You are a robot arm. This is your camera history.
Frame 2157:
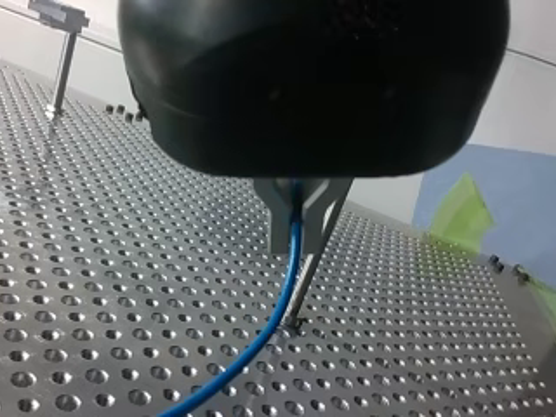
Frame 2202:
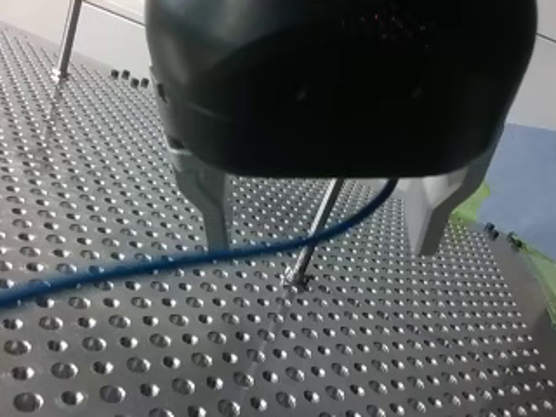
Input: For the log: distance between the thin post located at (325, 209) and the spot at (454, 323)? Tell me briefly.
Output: approx 126 mm
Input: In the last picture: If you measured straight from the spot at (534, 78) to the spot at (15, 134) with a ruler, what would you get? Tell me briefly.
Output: 1133 mm
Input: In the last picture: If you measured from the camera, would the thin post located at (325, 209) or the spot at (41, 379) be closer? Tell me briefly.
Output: The closer one is the spot at (41, 379).
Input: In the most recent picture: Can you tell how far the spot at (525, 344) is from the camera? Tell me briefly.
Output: The depth is 370 mm.
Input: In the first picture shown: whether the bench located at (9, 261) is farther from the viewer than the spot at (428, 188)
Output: no
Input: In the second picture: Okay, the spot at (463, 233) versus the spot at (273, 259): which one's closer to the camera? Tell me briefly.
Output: The spot at (273, 259) sits closer.
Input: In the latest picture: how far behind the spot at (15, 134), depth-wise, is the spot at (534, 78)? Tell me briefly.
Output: Approximately 803 mm.
